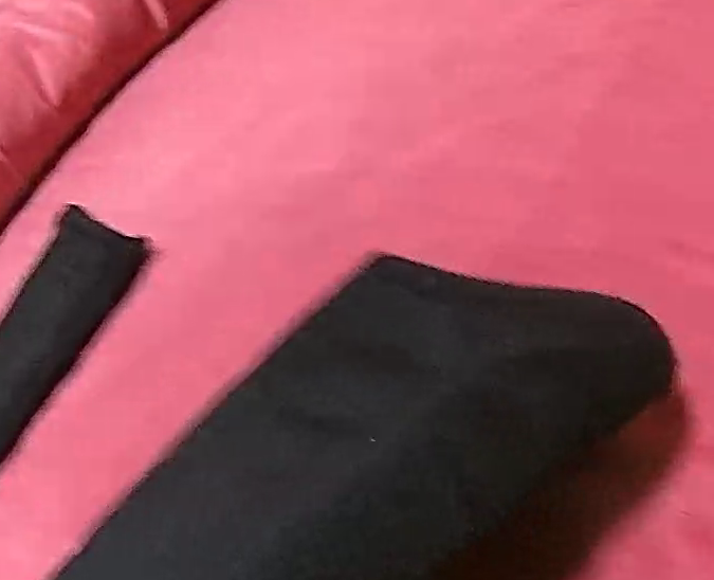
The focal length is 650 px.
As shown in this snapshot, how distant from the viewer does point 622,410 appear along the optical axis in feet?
0.44

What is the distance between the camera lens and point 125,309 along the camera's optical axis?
34.0cm

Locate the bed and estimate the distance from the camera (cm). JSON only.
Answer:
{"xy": [671, 102], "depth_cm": 22.6}

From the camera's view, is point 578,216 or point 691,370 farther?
point 578,216

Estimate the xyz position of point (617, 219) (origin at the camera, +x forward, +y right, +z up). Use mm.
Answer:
(204, 87, 27)

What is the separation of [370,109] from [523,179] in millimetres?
119

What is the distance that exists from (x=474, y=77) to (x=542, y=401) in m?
0.22

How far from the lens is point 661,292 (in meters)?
0.18

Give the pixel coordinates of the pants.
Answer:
(353, 472)

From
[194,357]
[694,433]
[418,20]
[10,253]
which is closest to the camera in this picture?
[694,433]

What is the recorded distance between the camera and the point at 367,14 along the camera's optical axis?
1.396 feet

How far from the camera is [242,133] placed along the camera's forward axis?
40.3cm

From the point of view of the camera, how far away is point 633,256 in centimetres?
19.2

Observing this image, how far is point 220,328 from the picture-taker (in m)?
0.28

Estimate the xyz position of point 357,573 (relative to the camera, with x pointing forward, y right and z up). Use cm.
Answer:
(11.2, 0.1, -5.1)

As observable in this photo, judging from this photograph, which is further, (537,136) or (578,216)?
(537,136)

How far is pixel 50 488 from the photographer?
27.1cm

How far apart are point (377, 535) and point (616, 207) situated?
0.15m

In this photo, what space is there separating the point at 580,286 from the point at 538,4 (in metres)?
0.20
